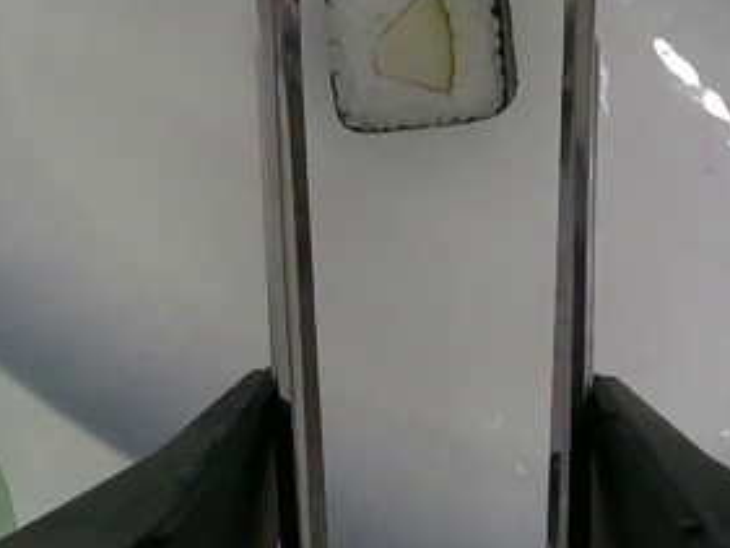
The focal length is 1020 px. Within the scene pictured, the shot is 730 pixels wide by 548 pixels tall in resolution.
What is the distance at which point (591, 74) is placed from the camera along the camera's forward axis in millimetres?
245

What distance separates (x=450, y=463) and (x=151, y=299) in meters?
0.09

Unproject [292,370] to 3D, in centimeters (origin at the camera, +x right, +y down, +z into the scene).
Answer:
(-1.9, 2.5, 27.1)

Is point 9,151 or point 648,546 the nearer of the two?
point 648,546

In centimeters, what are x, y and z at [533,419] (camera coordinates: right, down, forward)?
(4.4, 3.8, 26.2)

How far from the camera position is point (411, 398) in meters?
0.27

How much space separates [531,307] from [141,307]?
10.3cm

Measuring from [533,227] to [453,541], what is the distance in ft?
0.27

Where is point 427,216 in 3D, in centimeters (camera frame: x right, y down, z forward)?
(1.6, -1.5, 26.0)

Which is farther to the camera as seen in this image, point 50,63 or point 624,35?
point 50,63

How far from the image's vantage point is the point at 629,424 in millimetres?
120

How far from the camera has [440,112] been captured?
0.766ft

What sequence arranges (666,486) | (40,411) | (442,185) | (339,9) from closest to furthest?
(666,486), (339,9), (442,185), (40,411)

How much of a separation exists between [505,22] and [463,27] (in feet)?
0.04

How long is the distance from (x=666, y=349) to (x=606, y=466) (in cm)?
13.4

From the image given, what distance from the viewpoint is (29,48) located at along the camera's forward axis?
0.27 metres

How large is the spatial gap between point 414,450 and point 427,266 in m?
0.05

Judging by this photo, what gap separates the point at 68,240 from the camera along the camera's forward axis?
274 mm

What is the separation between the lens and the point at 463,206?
0.26 metres

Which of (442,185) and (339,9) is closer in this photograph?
(339,9)

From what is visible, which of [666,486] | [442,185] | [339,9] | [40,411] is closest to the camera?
[666,486]

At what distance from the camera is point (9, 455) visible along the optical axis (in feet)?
0.99

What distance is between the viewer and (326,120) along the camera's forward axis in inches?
10.26
